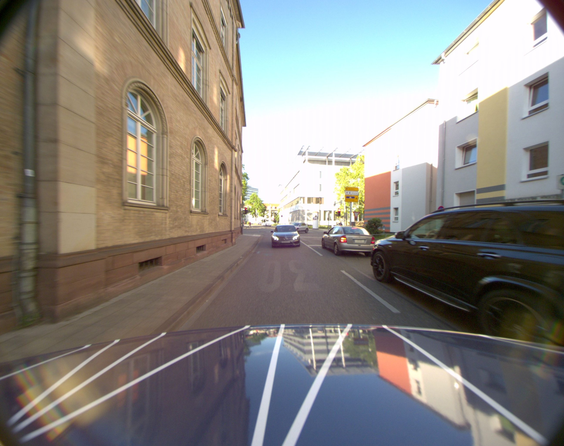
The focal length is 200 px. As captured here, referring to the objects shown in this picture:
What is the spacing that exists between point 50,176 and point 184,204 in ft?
12.3

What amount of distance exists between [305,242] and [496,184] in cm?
1167

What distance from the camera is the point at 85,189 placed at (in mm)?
3219

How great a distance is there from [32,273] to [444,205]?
1681 cm

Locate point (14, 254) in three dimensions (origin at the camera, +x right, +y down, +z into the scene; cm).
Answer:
(-353, 38, 260)

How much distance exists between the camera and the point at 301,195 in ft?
187

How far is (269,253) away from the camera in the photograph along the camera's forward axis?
11153mm

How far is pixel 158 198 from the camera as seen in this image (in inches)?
208

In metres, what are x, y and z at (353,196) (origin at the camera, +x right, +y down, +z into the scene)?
(7.46, -3.01, 21.10)

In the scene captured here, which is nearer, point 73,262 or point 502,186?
point 73,262

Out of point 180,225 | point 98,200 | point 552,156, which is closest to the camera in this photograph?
point 98,200

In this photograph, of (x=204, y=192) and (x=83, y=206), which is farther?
(x=204, y=192)

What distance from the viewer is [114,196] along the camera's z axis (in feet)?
12.7

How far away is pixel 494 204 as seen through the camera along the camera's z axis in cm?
959

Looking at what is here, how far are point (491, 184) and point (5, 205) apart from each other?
15860mm

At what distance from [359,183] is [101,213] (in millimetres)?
42734

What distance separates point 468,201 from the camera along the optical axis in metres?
11.3

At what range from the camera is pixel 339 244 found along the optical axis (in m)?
8.65

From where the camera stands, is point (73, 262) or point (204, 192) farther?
point (204, 192)

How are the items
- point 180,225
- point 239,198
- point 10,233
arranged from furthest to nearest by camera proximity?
point 239,198, point 180,225, point 10,233

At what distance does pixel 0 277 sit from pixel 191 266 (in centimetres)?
426

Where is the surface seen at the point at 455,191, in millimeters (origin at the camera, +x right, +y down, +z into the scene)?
(10306, -2026, 11854)

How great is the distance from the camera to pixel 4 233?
258cm
